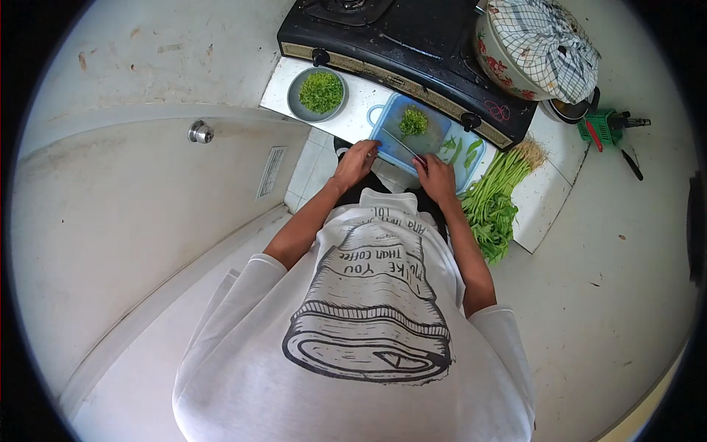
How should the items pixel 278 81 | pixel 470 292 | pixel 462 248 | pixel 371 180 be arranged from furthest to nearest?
pixel 371 180 → pixel 278 81 → pixel 462 248 → pixel 470 292

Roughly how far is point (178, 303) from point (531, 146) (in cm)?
133.6

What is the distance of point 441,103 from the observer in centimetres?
47.7

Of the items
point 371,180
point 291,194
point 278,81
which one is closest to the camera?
point 278,81

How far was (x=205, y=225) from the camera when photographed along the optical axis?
2.631ft

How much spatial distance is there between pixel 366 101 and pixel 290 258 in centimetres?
47.1

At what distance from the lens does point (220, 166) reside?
72.7 centimetres

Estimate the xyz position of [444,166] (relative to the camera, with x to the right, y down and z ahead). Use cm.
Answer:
(20.9, -15.3, 51.3)

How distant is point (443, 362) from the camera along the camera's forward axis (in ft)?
0.636

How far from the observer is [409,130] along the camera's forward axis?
0.550 meters

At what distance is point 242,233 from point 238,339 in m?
1.079

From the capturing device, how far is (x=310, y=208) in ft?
1.522

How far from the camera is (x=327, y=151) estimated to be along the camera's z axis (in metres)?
1.417

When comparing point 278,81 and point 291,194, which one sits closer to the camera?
point 278,81

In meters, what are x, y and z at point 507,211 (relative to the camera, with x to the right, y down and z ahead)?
(0.441, -0.055, 0.566)

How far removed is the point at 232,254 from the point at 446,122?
3.519ft

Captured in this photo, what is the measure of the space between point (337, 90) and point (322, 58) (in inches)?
4.13

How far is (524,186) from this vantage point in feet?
1.904

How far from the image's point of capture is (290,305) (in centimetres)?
25.9

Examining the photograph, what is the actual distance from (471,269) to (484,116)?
36.4 cm

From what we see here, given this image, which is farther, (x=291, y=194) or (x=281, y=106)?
(x=291, y=194)

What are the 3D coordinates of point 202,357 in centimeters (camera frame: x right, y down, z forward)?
(-15.7, 12.9, 16.0)

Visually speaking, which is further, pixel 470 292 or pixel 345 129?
pixel 345 129
